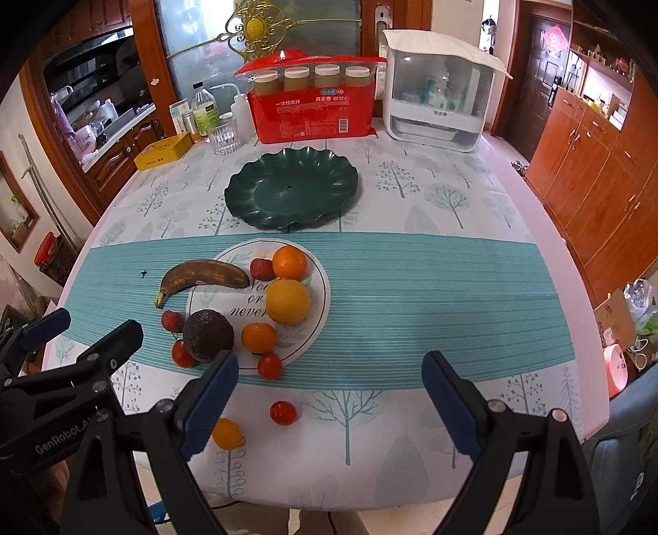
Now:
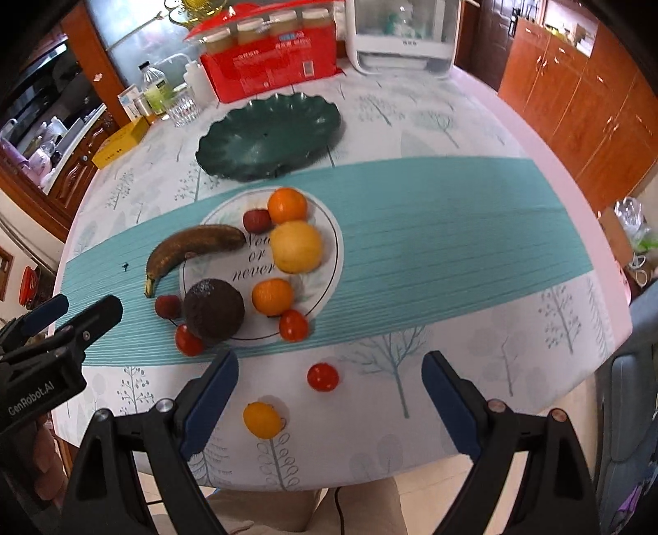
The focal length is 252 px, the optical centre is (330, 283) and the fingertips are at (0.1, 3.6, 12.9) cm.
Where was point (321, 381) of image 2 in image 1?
[281, 416]
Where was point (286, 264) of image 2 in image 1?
[274, 314]
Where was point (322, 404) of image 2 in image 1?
[277, 435]
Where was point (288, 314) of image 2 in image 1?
[268, 355]
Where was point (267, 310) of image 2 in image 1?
[251, 347]
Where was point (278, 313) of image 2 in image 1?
[260, 352]
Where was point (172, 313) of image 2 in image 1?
[175, 328]
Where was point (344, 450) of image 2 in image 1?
[287, 476]
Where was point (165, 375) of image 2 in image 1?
[157, 377]
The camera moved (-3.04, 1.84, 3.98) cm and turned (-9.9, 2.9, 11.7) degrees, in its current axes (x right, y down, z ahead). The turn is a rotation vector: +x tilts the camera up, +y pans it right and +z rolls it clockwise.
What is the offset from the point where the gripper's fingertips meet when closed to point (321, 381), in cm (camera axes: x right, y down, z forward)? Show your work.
Same point in image 1: (281, 416)
Lens distortion: too large to triangulate
Depth ≈ 20.4 cm
Right of the camera ≈ -0.7 cm
Down from the camera ≈ 8.4 cm
Offset = (right, down, depth) − fingertips = (-0.7, 8.4, 20.4) − (0.1, 3.6, 12.9) = (-0.8, 4.8, 7.5) cm
Would the fingertips close on that exact spot? no
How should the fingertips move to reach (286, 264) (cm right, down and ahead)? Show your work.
Same point in image 1: (274, 314)
Lens distortion: small
Corrected for the turn = (274, 314) rotated by (9.9, -2.9, -11.7) degrees = (264, 283)
Shift in x = 264 − 286 = -22 px
Pixels from centre = 264 − 330 = -66 px
Depth = (focal length × move right − pixels from centre × move ahead) ÷ shift = (252 × (-3.04) − (-66) × 3.98) ÷ (-22) = (-766.08 − (-262.68)) ÷ (-22) = -503.4 ÷ (-22) = 22.9 cm
Right of the camera = (x − centre x) × depth ÷ focal length = (286 − 330) × 22.9 ÷ 252 = -4.0 cm
Down from the camera = (y − centre y) × depth ÷ focal length = (264 − 283) × 22.9 ÷ 252 = -1.7 cm
Offset = (right, down, depth) − fingertips = (-4.0, -1.7, 22.9) − (0.1, 3.6, 12.9) = (-4.1, -5.3, 10.0) cm
Would the fingertips close on that exact spot? no
